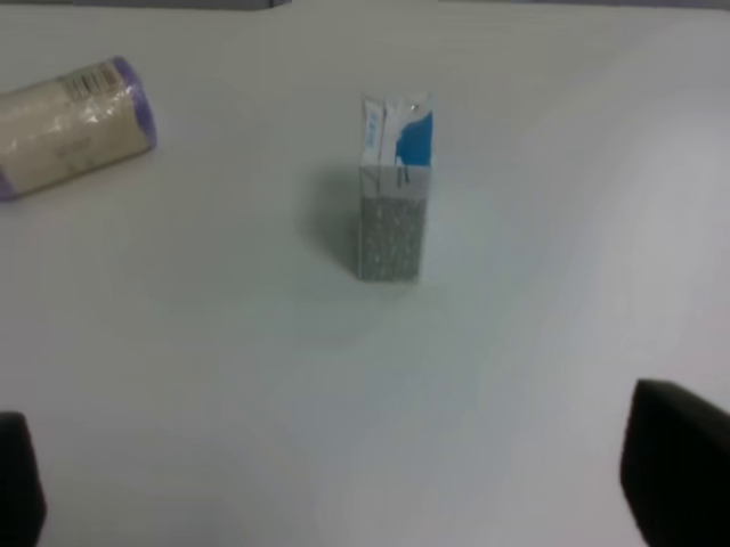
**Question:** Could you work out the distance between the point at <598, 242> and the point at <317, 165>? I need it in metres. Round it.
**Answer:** 0.20 m

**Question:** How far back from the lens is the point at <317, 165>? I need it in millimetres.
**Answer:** 514 mm.

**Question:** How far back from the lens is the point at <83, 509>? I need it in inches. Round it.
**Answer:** Estimated at 15 in.

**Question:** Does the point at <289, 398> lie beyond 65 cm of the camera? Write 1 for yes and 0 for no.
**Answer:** 0

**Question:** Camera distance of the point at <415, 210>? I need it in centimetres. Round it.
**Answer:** Estimated at 39 cm.

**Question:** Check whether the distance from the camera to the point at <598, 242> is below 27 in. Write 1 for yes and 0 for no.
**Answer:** 1

